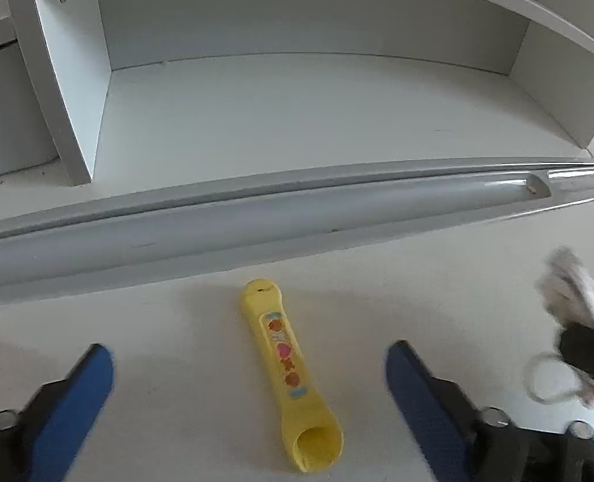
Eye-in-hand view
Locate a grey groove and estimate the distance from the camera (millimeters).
187,232, 164 millimetres
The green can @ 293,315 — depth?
I'd need a view that shows the green can, and this one doesn't.
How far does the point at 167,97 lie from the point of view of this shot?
The estimated depth of the point at 167,97 from the camera is 231 millimetres.
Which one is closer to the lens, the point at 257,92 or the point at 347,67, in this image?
Of the point at 257,92 and the point at 347,67, nearest the camera position is the point at 257,92.
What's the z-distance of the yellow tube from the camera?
As far as I can tell, the yellow tube is 119 millimetres from the camera.
